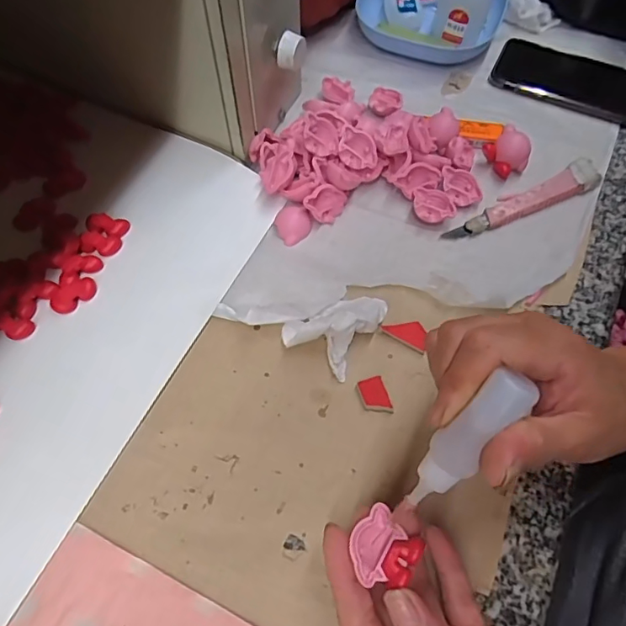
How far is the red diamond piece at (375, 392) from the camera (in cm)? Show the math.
Endpoints: (375, 375), (389, 413)
True size ≈ 2.6 cm
Size in pixels = √((389 − 375)² + (413 − 375)²) = 40 px
Focal length ≈ 500 px
Distance from the camera = focal length × true size / size in pixels = 500 × 2.6 / 40 = 32.5 cm
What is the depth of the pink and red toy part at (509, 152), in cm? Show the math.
Endpoints: (492, 169), (528, 137)
True size ≈ 3.9 cm
Size in pixels = √((528 − 492)² + (169 − 137)²) = 48 px
Distance from the camera = focal length × true size / size in pixels = 500 × 3.9 / 48 = 40.6 cm
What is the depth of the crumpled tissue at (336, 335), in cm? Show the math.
Endpoints: (384, 301), (335, 378)
True size ≈ 6.2 cm
Size in pixels = √((384 − 335)² + (378 − 301)²) = 91 px
Distance from the camera = focal length × true size / size in pixels = 500 × 6.2 / 91 = 34.1 cm
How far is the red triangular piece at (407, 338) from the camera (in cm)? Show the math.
Endpoints: (380, 326), (424, 349)
True size ≈ 3.5 cm
Size in pixels = √((424 − 380)² + (349 − 326)²) = 50 px
Distance from the camera = focal length × true size / size in pixels = 500 × 3.5 / 50 = 35.0 cm
